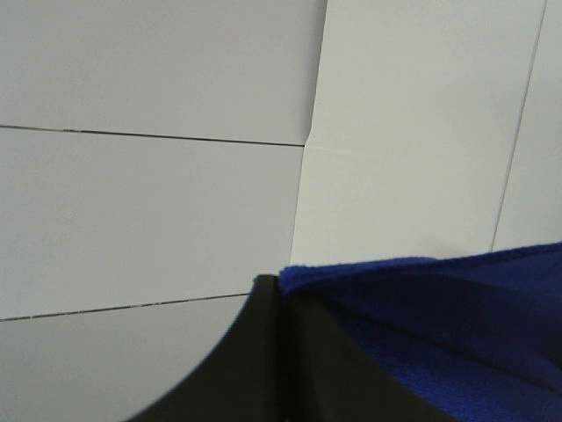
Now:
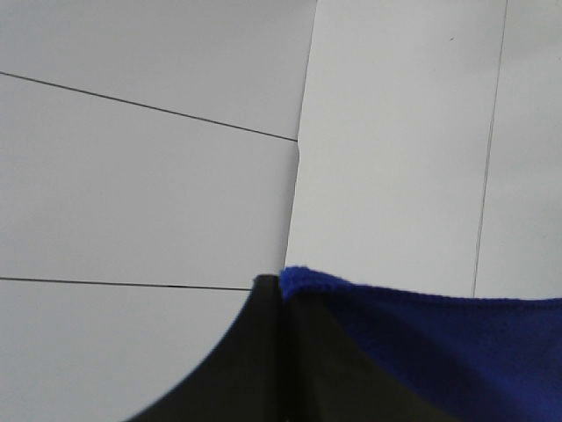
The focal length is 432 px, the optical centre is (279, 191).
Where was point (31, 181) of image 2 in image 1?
[45, 25]
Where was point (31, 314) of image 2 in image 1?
[67, 164]
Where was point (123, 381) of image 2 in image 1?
[162, 228]
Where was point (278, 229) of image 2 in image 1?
[305, 81]
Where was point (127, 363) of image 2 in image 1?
[165, 211]
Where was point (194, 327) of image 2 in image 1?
[225, 179]
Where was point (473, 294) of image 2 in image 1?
[521, 112]
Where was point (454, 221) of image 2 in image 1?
[507, 38]
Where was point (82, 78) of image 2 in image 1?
out of view
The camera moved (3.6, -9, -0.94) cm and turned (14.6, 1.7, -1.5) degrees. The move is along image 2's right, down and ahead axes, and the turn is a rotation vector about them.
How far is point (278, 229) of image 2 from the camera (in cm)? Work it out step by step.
Same point in image 1: (305, 81)
Lens distortion: small
With the camera's turn undone = (305, 81) rotated by (-14.6, -1.7, 1.5) degrees = (293, 194)
Shift in y = 194 - 229 = -35 px
Pixels from centre = 194 - 191 = 3 px
Depth = (focal length * move down - pixels from centre * move ahead) / shift = (432 * (-9) - 3 * (-0.94)) / (-35) = (-3888 - (-2.82)) / (-35) = -3885.18 / (-35) = 111.0 cm
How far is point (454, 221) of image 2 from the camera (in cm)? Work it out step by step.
Same point in image 1: (507, 38)
Lens distortion: small
With the camera's turn undone = (507, 38) rotated by (-14.6, -1.7, 1.5) degrees = (482, 161)
Shift in y = 161 - 221 = -60 px
Pixels from centre = 161 - 191 = -30 px
Depth = (focal length * move down - pixels from centre * move ahead) / shift = (432 * (-9) - (-30) * (-0.94)) / (-60) = (-3888 - 28.2) / (-60) = -3916.2 / (-60) = 65.3 cm
